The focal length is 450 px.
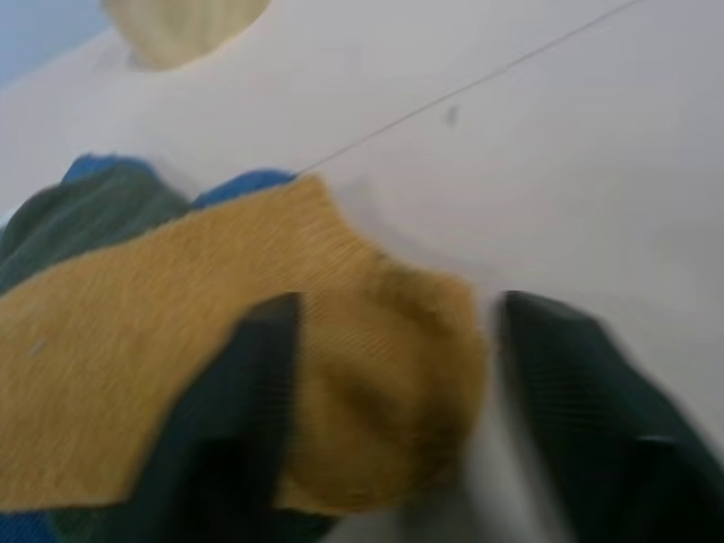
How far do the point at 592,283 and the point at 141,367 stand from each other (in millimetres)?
103

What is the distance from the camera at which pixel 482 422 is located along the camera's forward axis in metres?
0.090

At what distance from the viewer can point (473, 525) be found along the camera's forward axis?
78 mm

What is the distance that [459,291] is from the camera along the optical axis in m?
0.098

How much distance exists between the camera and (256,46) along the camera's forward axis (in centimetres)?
28.4

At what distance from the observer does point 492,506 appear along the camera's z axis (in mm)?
79

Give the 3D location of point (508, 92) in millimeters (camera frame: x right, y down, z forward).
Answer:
(51, -64, 156)

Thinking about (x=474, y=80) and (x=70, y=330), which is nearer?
(x=70, y=330)

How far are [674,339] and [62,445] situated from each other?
127 mm

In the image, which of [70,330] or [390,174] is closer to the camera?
[70,330]

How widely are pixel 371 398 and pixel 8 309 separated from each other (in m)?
0.103

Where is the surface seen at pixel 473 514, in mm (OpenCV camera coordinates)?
(20, 43, 79)

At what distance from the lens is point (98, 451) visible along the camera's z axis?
93 mm

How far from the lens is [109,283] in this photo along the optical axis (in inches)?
4.51

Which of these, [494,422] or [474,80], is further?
[474,80]

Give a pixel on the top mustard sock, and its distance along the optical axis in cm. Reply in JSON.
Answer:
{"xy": [170, 311], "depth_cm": 10.8}

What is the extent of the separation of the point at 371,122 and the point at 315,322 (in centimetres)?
10.3

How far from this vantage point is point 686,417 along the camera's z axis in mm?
65
